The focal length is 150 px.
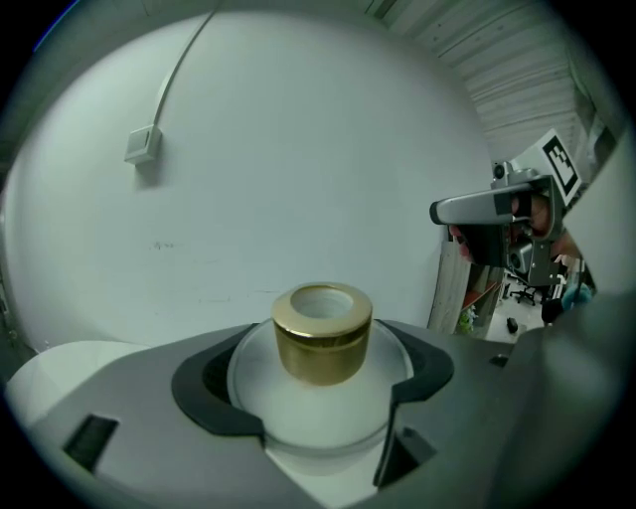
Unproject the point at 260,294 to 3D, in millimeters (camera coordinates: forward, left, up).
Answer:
(353, 142, -103)

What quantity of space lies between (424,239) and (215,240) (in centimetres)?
65.6

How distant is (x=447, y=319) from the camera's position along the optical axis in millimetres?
488

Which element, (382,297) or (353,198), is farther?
(382,297)

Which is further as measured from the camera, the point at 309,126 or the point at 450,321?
the point at 450,321

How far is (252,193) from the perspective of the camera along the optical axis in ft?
1.025

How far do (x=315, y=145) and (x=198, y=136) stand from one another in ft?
0.962

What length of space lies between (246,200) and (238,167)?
0.081 metres

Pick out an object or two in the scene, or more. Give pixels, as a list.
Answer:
- small box (144,145)

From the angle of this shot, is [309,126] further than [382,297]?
No

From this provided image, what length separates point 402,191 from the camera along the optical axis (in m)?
0.425

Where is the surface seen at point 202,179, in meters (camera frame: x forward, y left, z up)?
(0.272, 0.264, 0.169)

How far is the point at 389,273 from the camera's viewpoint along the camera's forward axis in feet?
1.502

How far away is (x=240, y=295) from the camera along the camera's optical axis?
33.9 cm

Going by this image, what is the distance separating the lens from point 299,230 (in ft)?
1.170

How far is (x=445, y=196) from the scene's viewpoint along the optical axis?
0.497m

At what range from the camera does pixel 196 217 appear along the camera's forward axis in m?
0.283

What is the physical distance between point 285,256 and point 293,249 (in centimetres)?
2.7
